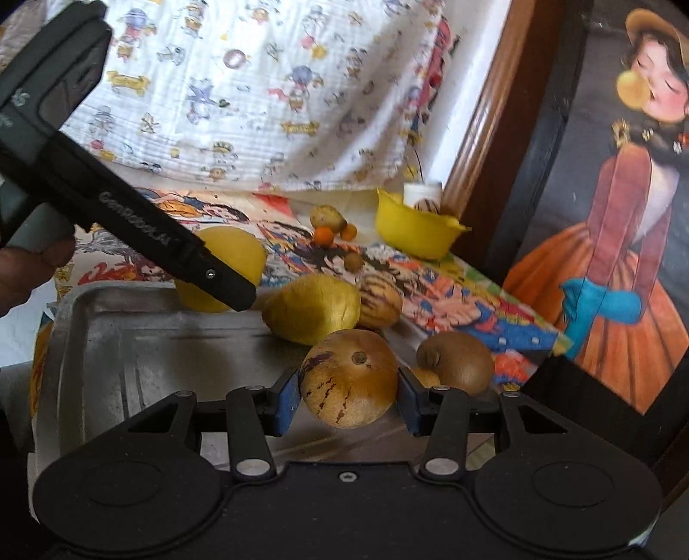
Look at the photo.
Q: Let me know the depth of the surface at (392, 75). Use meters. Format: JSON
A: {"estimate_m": 0.559}
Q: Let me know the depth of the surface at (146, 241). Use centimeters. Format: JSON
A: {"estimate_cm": 10.8}
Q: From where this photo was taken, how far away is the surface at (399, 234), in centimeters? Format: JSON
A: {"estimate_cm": 62.6}
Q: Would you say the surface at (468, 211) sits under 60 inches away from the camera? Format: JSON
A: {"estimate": true}
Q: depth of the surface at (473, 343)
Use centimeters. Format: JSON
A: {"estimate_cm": 22.2}
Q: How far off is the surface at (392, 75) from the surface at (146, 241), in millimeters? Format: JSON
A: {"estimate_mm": 658}
